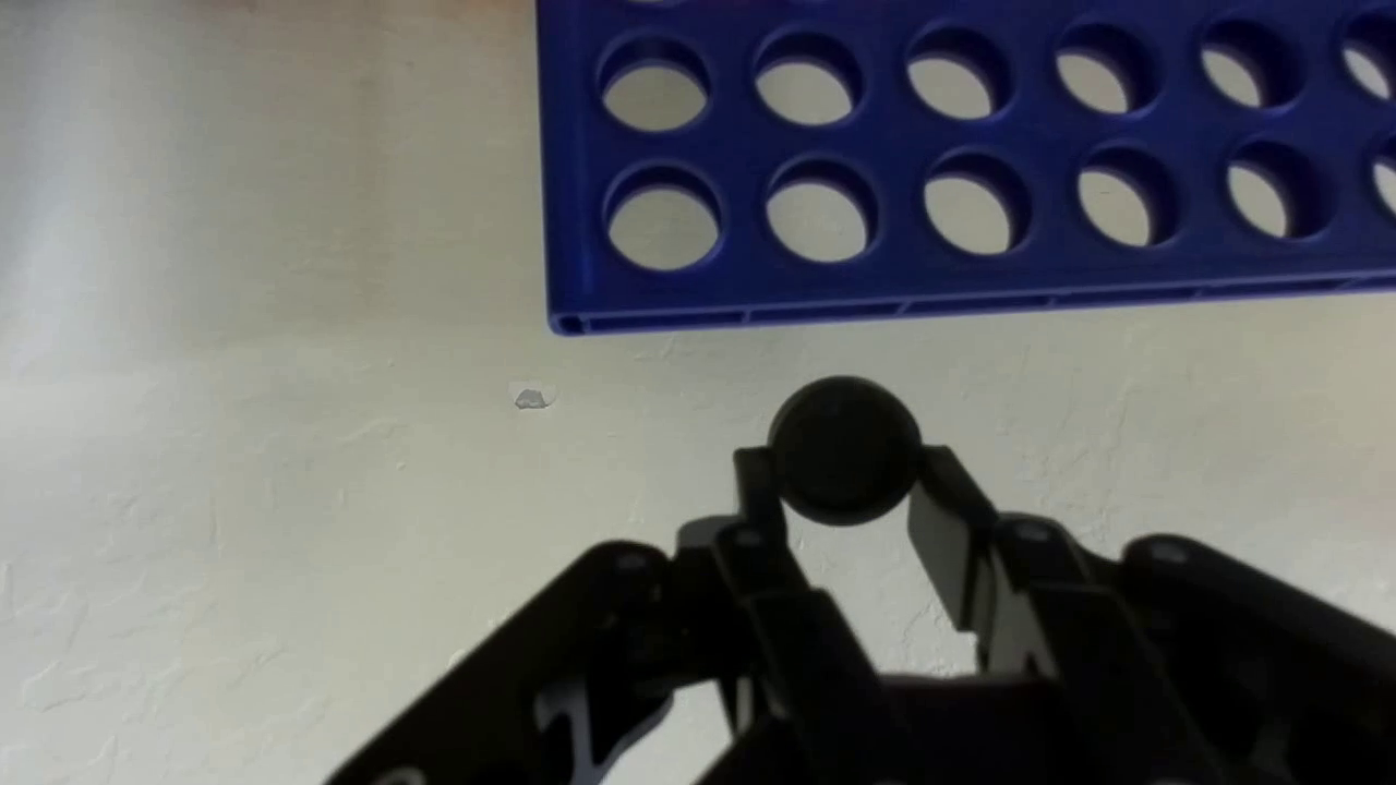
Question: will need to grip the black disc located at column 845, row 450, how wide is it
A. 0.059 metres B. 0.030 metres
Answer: B. 0.030 metres

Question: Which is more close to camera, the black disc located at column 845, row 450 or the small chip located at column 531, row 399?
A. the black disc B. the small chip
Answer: A. the black disc

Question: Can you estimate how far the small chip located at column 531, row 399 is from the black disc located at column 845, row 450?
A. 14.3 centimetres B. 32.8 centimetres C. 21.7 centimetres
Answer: C. 21.7 centimetres

